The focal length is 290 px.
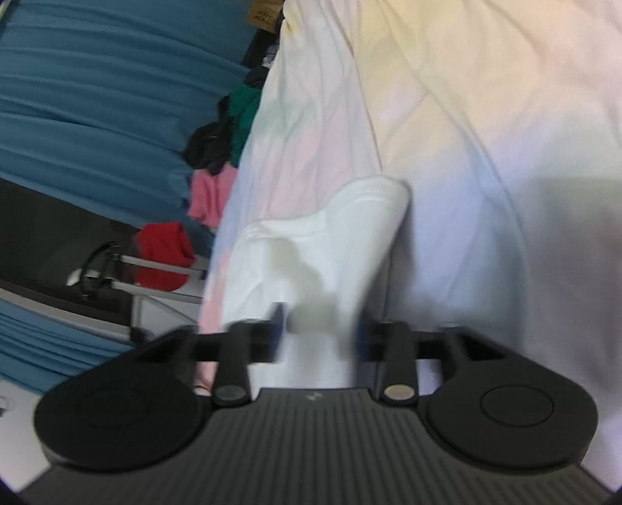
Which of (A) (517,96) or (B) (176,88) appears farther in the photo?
(B) (176,88)

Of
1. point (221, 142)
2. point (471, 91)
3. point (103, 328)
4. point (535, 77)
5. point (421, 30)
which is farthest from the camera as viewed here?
point (103, 328)

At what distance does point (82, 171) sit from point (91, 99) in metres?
0.395

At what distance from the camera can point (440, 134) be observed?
0.529 feet

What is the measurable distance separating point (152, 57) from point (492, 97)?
1657mm

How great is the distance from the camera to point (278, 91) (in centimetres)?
41.8

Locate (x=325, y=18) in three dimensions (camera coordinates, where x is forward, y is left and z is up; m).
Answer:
(0.324, -0.011, 0.327)

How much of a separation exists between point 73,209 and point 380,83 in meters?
1.793

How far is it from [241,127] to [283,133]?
30.86 inches

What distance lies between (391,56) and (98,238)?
179.4 centimetres

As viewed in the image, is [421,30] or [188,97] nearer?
[421,30]

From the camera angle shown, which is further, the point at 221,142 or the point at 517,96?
the point at 221,142

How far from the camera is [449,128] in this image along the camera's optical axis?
0.156 m

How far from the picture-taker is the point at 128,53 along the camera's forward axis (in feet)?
3.391

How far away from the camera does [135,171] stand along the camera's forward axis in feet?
4.161

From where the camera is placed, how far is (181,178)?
135.9cm

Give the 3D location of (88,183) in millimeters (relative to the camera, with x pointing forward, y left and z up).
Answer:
(1148, 1205, 319)

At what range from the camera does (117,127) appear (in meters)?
1.160

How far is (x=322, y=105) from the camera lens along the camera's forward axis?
30.1 centimetres

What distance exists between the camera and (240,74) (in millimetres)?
1370

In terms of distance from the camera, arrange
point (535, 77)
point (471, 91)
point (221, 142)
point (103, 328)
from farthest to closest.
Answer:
point (103, 328) → point (221, 142) → point (471, 91) → point (535, 77)

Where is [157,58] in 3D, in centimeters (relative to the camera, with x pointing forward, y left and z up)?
(112.9, 85.3, 99.6)

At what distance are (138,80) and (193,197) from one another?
744 millimetres
